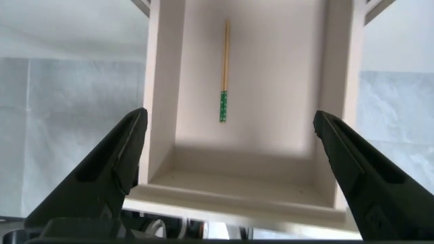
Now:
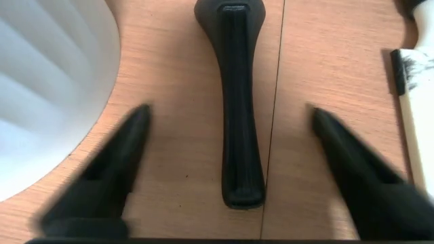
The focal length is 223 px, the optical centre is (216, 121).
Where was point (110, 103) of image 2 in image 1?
out of view
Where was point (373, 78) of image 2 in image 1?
out of view
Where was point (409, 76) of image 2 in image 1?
out of view
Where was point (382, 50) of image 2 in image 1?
out of view
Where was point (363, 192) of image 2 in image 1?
on the gripper
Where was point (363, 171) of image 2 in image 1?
on the gripper
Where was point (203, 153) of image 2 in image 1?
out of view
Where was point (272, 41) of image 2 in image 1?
out of view
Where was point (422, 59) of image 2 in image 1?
out of view
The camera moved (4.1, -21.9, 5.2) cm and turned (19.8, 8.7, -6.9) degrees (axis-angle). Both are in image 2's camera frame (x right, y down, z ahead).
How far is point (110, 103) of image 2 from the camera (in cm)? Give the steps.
Same point in image 1: out of view, so can't triangulate
Depth ≈ 13.4 cm
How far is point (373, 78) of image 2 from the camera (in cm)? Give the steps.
Same point in image 1: out of view, so can't triangulate
Depth ≈ 14.3 cm
